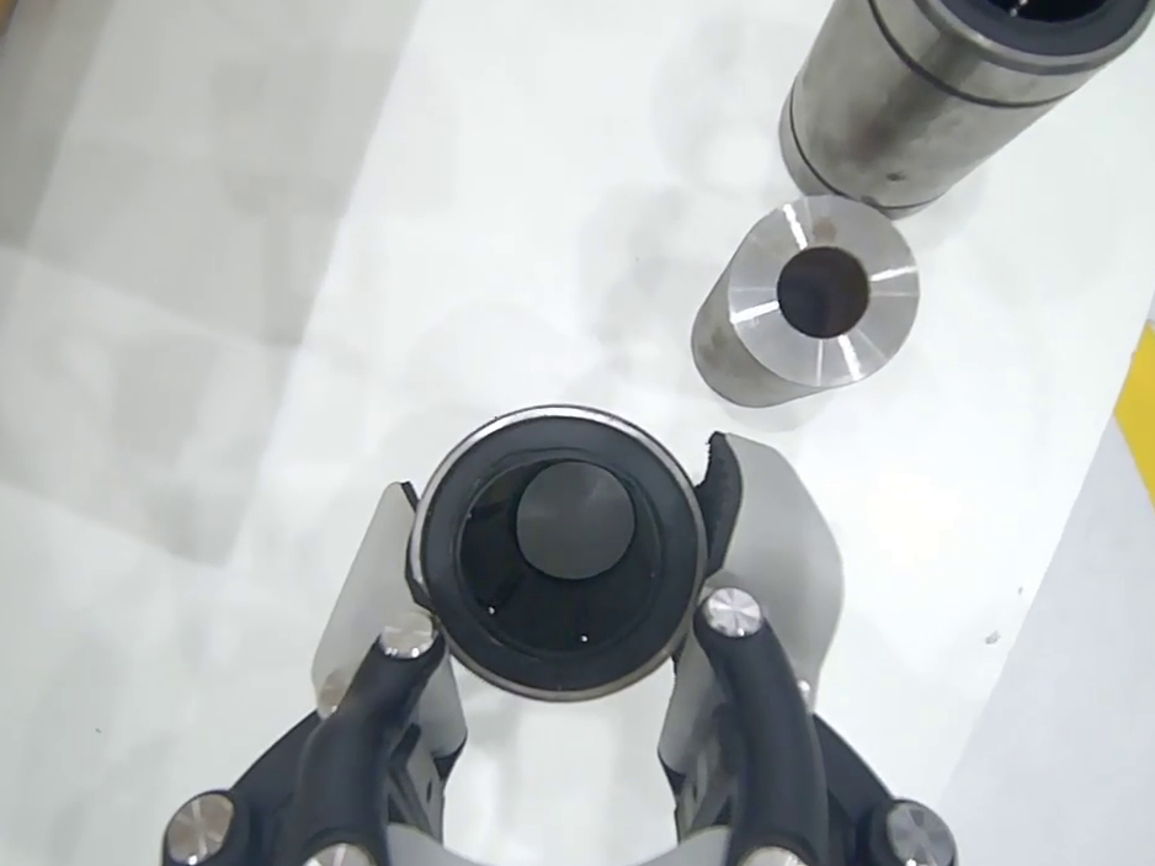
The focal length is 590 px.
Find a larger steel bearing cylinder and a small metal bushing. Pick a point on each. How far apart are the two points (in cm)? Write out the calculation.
Larger steel bearing cylinder: at (973, 26), depth ≈ 9.0 cm
Small metal bushing: at (808, 304), depth ≈ 12.4 cm
Gap in the image plane ≈ 4.2 cm
Depth gap = 12.4 − 9.0 = 3.4 cm
Straight-line distance = √(gap in the image plane² + depth gap²) = √(4.2² + 3.4²) = 5.4 cm
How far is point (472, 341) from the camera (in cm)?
17.0
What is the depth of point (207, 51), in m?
0.17
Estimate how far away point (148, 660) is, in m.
0.18
